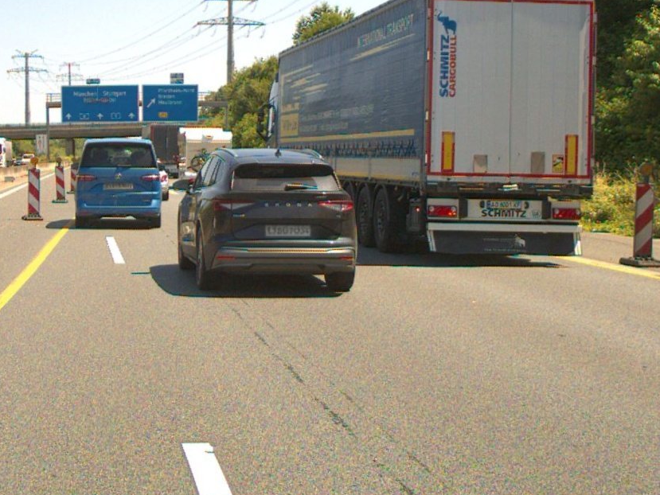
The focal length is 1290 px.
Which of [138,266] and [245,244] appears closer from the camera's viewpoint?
[245,244]

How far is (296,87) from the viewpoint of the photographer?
97.2ft

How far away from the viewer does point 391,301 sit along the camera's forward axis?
14.1m

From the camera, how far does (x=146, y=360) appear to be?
9.64 meters

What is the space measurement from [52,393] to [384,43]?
14317 millimetres

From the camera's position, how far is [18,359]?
31.3 ft

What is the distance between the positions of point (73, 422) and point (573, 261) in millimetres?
13618

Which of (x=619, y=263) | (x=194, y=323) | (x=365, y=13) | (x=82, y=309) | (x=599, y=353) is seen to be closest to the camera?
(x=599, y=353)

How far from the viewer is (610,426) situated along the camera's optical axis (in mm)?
7739

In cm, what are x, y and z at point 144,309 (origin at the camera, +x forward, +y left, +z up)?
(1283, 186, -60)

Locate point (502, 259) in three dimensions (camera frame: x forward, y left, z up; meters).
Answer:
(19.87, -2.58, -0.17)

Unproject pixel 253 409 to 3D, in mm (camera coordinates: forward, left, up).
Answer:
(7932, 470, -940)

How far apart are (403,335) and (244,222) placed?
3266 millimetres

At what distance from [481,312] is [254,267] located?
8.14ft

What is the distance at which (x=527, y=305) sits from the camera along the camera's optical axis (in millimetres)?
13754

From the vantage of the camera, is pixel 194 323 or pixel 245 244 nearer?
pixel 194 323

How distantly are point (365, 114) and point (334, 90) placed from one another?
265cm

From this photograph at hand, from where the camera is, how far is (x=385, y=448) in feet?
23.0

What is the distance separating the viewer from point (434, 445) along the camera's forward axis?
710 centimetres

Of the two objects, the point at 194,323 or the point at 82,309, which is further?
the point at 82,309

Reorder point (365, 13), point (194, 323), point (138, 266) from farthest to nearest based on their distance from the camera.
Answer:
point (365, 13) → point (138, 266) → point (194, 323)

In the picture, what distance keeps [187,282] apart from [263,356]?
5847mm

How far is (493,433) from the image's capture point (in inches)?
289
